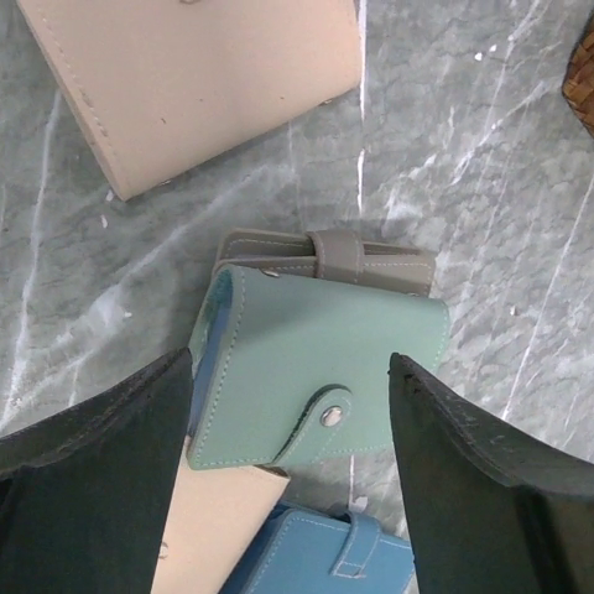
### Seen from behind a backlit sign showing this photo, does the blue wallet near (x=317, y=553) appear to the left or right of the tan wallet near (x=186, y=73)?
1. right
2. left
2. left

### Suppose the blue wallet near (x=317, y=553) is centered in the frame; which way should the camera turn to center the tan wallet near (x=186, y=73) instead, right or left?
1. left
2. right
1. left

### With +z pointing forward from the camera, does the tan wallet near (x=186, y=73) have the lesser z coordinate compared with the blue wallet near (x=317, y=553)?
1. yes
2. no
1. yes

